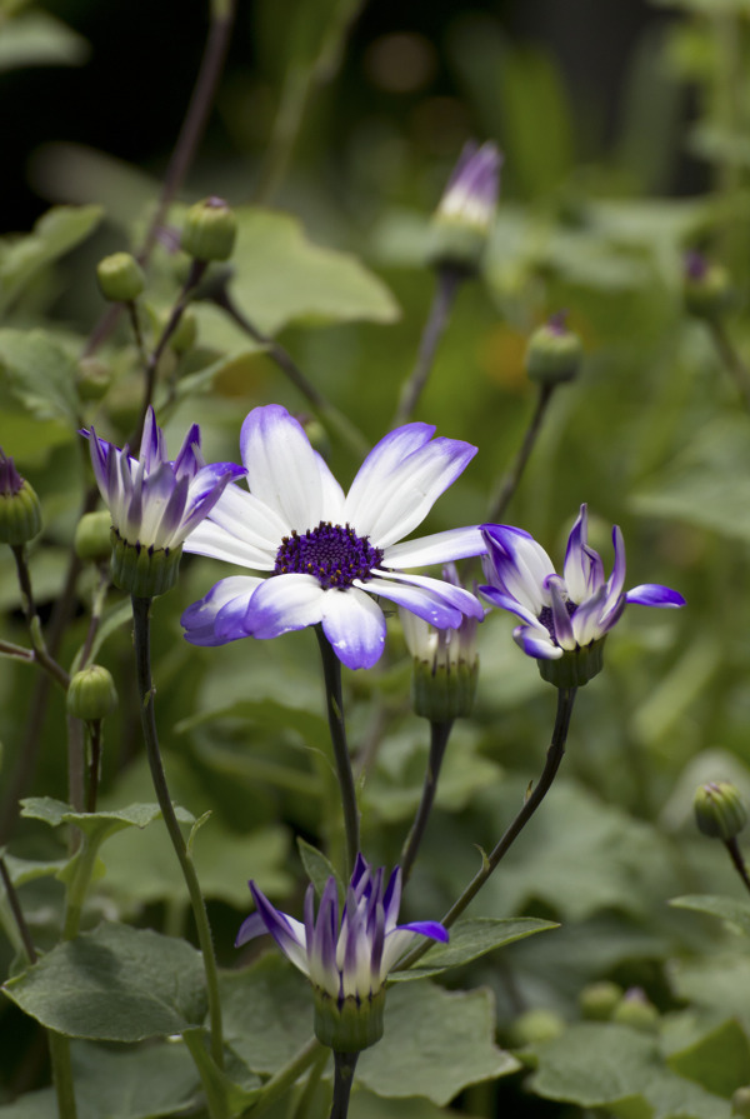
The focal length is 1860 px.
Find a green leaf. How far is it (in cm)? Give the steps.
Pixel: (473, 943)
Edges: (390, 975), (553, 922)
Size in the image = sqrt((553 - 390)^2 + (975 - 922)^2) = 171 px
Real size ≈ 2.4 cm
Distance from the camera = focal length * real size / size in the image = 1860 * 2.4 / 171 = 26.1 cm
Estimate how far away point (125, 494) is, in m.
0.246
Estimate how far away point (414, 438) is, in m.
0.276
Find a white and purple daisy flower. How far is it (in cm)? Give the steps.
Pixel: (330, 539)
Edges: (185, 612), (475, 526)
Size in the image = sqrt((475 - 185)^2 + (612 - 526)^2) = 302 px
Real size ≈ 4.4 cm
Distance from the camera = focal length * real size / size in the image = 1860 * 4.4 / 302 = 27.1 cm
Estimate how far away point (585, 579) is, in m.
0.257
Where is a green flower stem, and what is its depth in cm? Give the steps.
Pixel: (174, 827)
Edges: (133, 602), (223, 1067)
Size in the image = sqrt((223 - 133)^2 + (1067 - 602)^2) = 474 px
Real size ≈ 6.4 cm
Distance from the camera = focal length * real size / size in the image = 1860 * 6.4 / 474 = 25.1 cm
